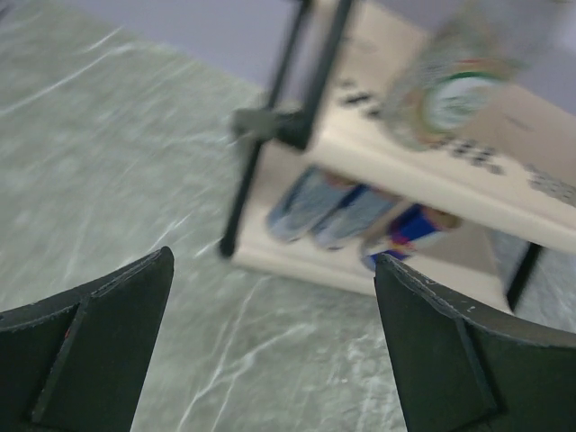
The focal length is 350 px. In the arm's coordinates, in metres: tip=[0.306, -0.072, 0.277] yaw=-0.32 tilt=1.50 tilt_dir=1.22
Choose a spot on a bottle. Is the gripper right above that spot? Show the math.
Bottle: pixel (495, 38)
Spot straight below the gripper: (167, 372)
Offset right in the picture ≈ 0.112 m
Offset up in the picture ≈ 0.145 m
Picture right, in the arm's axes = (cos(yaw), sin(yaw)) = (cos(-0.32), sin(-0.32)) = (0.949, -0.315)
Picture up, in the arm's axes = (-sin(yaw), cos(yaw)) = (0.315, 0.949)
Move = offset right × picture right + offset up × picture up = 0.112 × (0.949, -0.315) + 0.145 × (0.315, 0.949) = (0.152, 0.102) m
Target = tip + move = (0.306, -0.072) + (0.152, 0.102) = (0.458, 0.030) m
Length of the move = √(0.152² + 0.102²) = 0.183 m
Lined up (within 0.02 m)? 0.183 ≥ 0.02, so no
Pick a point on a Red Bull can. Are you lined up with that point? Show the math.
Red Bull can: pixel (420, 225)
Spot straight below the gripper: (167, 372)
Offset right in the picture ≈ 0.222 m
Offset up in the picture ≈ 0.150 m
Picture right, in the arm's axes = (cos(yaw), sin(yaw)) = (cos(-0.32), sin(-0.32)) = (0.949, -0.315)
Picture up, in the arm's axes = (-sin(yaw), cos(yaw)) = (0.315, 0.949)
Move = offset right × picture right + offset up × picture up = 0.222 × (0.949, -0.315) + 0.150 × (0.315, 0.949) = (0.258, 0.072) m
Target = tip + move = (0.306, -0.072) + (0.258, 0.072) = (0.564, 0.000) m
Length of the move = √(0.258² + 0.072²) = 0.268 m
Lined up (within 0.02 m)? 0.268 ≥ 0.02, so no
